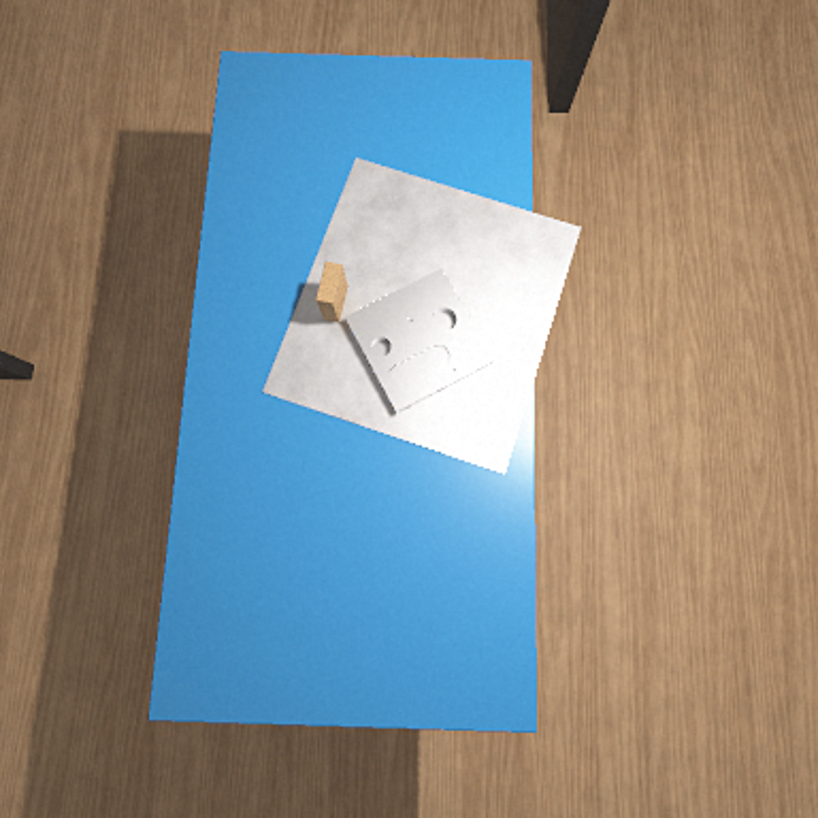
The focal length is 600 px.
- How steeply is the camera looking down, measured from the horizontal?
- 79 deg
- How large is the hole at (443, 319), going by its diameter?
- 0.044 m
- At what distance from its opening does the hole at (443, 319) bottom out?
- 0.020 m
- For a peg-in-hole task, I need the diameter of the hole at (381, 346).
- 0.035 m
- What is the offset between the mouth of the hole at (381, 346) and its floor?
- 0.020 m
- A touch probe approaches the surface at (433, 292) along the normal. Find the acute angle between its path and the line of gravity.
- 0 deg
